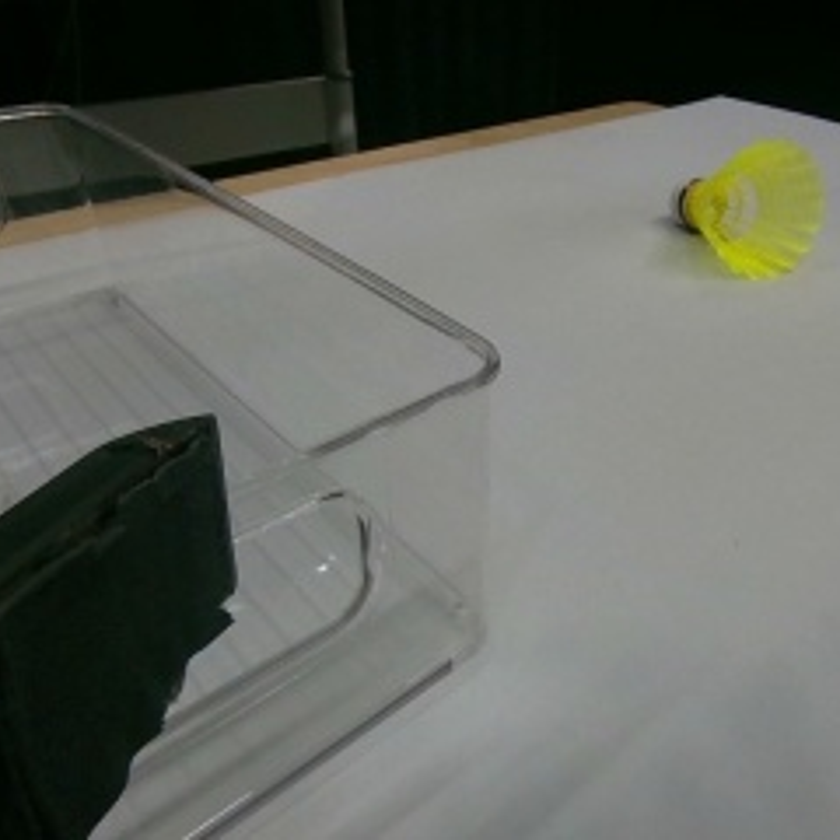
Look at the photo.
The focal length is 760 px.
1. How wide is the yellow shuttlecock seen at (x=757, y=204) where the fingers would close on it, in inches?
2.3 in
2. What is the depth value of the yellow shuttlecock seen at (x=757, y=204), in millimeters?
379 mm
